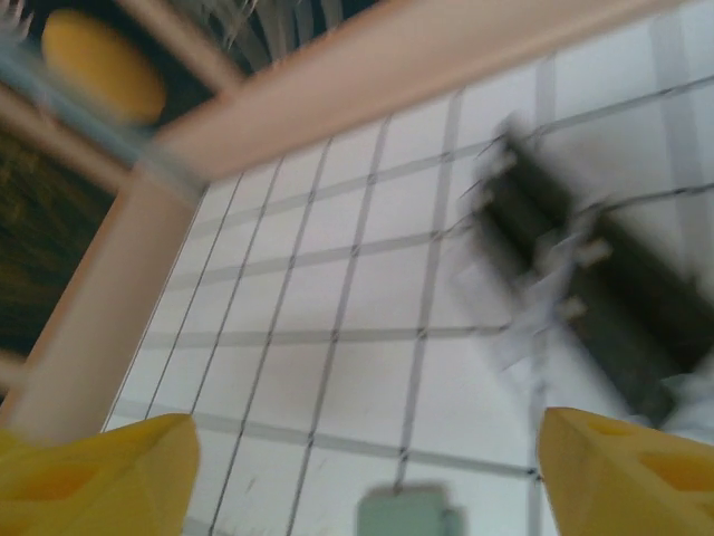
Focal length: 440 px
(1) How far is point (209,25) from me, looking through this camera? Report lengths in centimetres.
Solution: 55.8 cm
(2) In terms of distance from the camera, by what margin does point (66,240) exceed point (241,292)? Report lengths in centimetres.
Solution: 11.0 cm
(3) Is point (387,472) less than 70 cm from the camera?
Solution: yes
